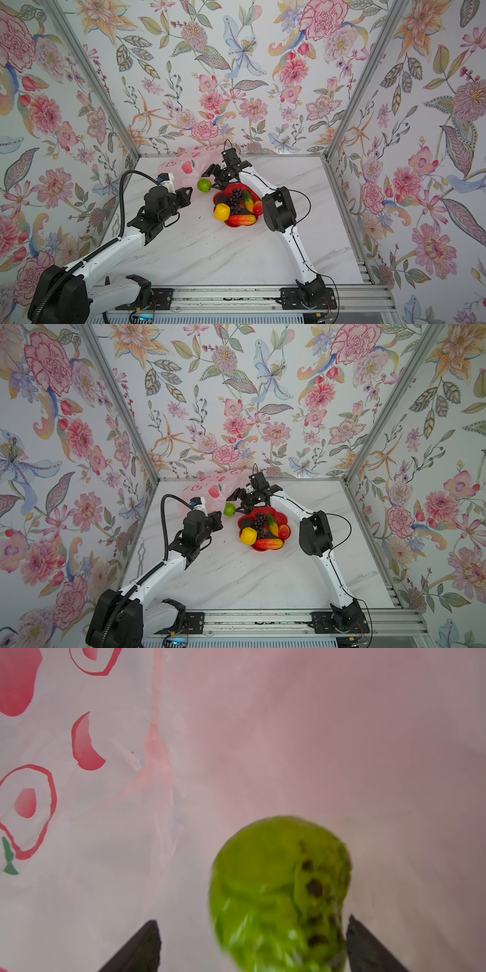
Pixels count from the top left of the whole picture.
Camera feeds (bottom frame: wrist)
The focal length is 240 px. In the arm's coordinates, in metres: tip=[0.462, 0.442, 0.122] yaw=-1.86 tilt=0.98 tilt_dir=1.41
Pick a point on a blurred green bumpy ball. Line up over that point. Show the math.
Blurred green bumpy ball: at (278, 906)
Where the gripper would land: (247, 933)
Offset right in the picture ~ 0.005 m
Offset up in the picture ~ 0.013 m
Picture right, in the arm's axes = (cos(yaw), sin(yaw)) = (cos(-1.86), sin(-1.86)) = (-0.285, -0.958)
Picture up, in the arm's axes = (-sin(yaw), cos(yaw)) = (0.958, -0.285)
Move = offset right * picture right + offset up * picture up = 0.005 * (-0.285, -0.958) + 0.013 * (0.958, -0.285) = (0.011, -0.008) m
Target = tip + move = (0.462, 0.442) + (0.011, -0.008) = (0.473, 0.434) m
Length of the move = sqrt(0.011**2 + (-0.008)**2) = 0.014 m
Lined up already (within 0.02 m)? 0.014 < 0.02, so yes
